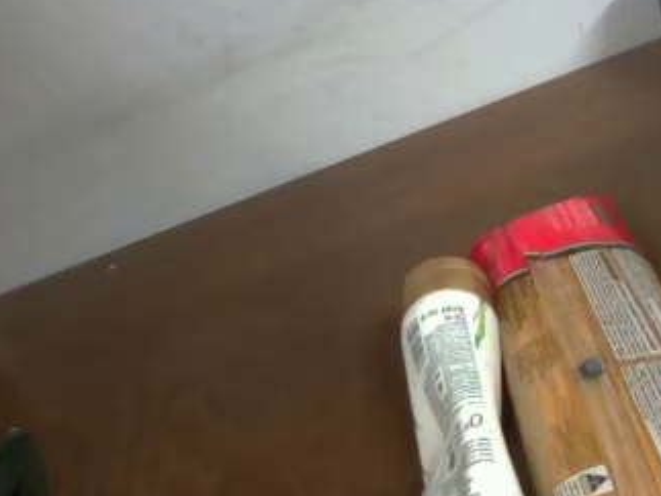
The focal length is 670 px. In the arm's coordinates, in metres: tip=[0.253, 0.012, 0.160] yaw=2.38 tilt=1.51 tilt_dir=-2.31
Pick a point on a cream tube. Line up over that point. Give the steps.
Cream tube: pixel (453, 412)
Where the gripper would land: below the image
Error right in the image: about -0.016 m
Error up in the image: about 0.128 m
Image right, in the arm's axes = (cos(yaw), sin(yaw)) = (cos(2.38), sin(2.38)) = (-0.724, 0.690)
Image up, in the arm's axes = (-sin(yaw), cos(yaw)) = (-0.690, -0.724)
Move = error right * image right + error up * image up = -0.016 * (-0.724, 0.690) + 0.128 * (-0.690, -0.724) = (-0.077, -0.104) m
New position = tip + move = (0.253, 0.012) + (-0.077, -0.104) = (0.176, -0.092) m
Distance to move = sqrt((-0.077)^2 + (-0.104)^2) = 0.129 m
Already lined up (within 0.02 m)? 0.129 >= 0.02, so no
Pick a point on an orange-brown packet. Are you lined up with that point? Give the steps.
Orange-brown packet: pixel (619, 369)
Where the gripper would land: below the image
Error right in the image: about 0.050 m
Error up in the image: about 0.132 m
Image right, in the arm's axes = (cos(yaw), sin(yaw)) = (cos(2.38), sin(2.38)) = (-0.724, 0.690)
Image up, in the arm's axes = (-sin(yaw), cos(yaw)) = (-0.690, -0.724)
Move = error right * image right + error up * image up = 0.050 * (-0.724, 0.690) + 0.132 * (-0.690, -0.724) = (-0.127, -0.061) m
New position = tip + move = (0.253, 0.012) + (-0.127, -0.061) = (0.126, -0.049) m
Distance to move = sqrt((-0.127)^2 + (-0.061)^2) = 0.141 m
Lined up (within 0.02 m)? 0.141 >= 0.02, so no
